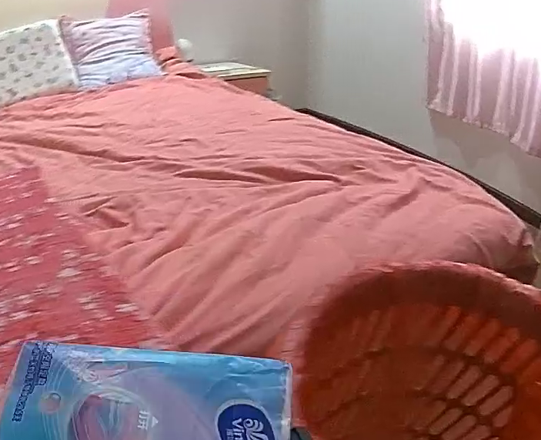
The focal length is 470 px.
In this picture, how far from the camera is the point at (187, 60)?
Its depth is about 235 cm.
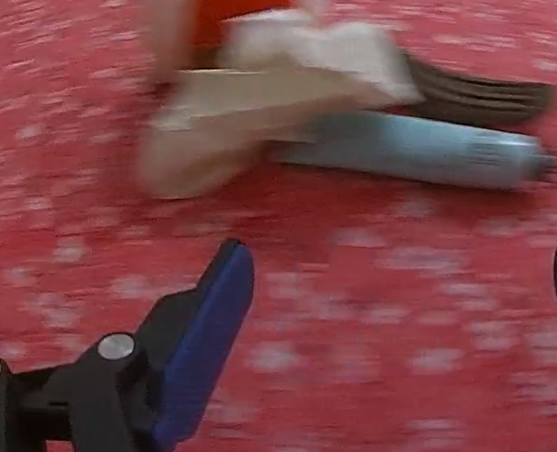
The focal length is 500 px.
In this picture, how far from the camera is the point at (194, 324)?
Its depth is about 9 cm.
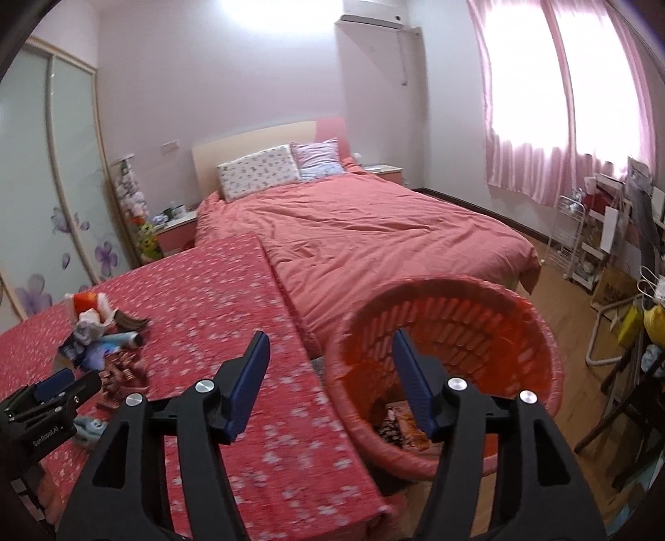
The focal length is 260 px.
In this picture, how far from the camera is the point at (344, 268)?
Its depth is about 84 cm.
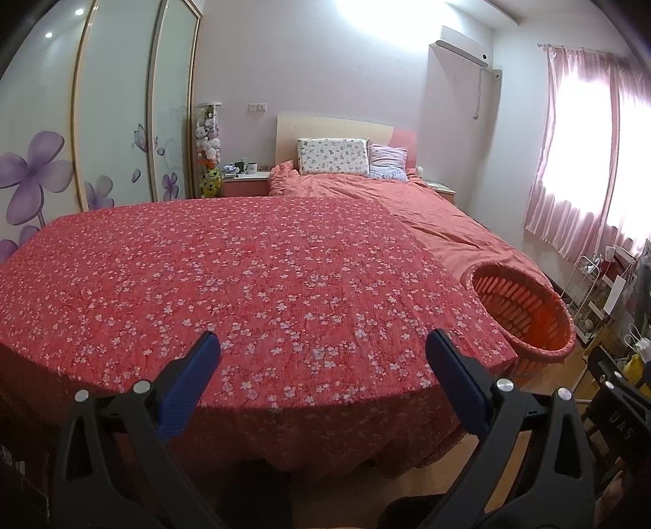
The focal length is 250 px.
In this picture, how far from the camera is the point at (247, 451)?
Its depth is about 21 cm.
